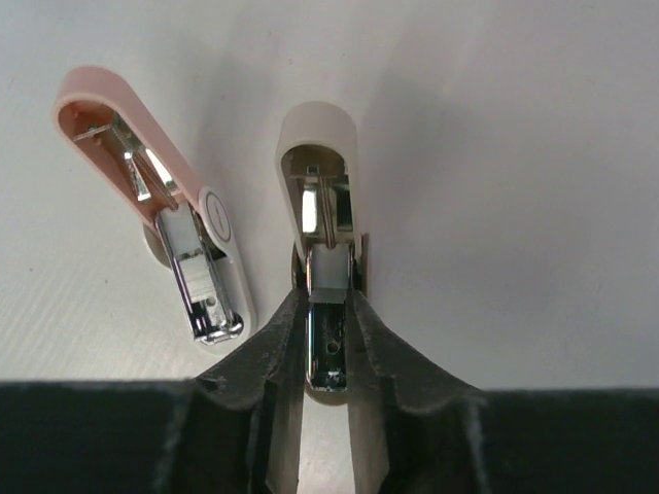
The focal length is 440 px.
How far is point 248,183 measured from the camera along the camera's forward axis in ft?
0.616

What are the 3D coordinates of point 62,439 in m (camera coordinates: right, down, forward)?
(-0.019, 0.014, 0.031)

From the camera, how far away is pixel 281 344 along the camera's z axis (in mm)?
96

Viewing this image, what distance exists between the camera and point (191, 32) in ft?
0.645

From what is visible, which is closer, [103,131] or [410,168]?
[103,131]

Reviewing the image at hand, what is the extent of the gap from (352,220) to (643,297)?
0.379ft

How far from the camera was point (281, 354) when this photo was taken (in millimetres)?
90

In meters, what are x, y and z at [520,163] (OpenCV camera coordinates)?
(0.075, -0.033, 0.173)

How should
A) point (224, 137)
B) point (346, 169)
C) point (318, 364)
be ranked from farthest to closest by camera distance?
point (224, 137) → point (318, 364) → point (346, 169)

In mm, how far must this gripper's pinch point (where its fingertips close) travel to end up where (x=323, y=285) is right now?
7

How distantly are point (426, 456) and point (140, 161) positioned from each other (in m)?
0.141

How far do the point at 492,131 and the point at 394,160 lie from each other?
0.040m

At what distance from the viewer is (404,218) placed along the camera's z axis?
0.178 metres

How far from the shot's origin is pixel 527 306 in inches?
6.65

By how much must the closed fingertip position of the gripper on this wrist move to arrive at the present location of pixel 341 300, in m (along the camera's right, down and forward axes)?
(0.005, 0.001, 0.006)

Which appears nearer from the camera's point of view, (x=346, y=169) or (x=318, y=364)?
(x=346, y=169)

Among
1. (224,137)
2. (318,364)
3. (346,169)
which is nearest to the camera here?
(346,169)

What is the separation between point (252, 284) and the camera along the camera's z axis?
185 mm

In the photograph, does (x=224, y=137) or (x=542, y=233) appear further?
(x=224, y=137)

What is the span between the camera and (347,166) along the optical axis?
0.119 meters

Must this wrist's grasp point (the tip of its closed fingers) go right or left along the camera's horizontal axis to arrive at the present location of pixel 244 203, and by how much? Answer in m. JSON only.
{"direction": "left", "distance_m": 0.035}

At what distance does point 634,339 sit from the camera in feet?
0.535

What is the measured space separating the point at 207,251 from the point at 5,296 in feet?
0.346

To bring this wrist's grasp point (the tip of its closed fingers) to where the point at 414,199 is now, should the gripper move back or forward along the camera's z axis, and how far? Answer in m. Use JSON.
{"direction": "forward", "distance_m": 0.028}

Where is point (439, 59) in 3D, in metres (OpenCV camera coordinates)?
(0.045, -0.077, 0.181)

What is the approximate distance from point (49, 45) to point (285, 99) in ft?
0.387

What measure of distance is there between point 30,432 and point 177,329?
0.163 meters
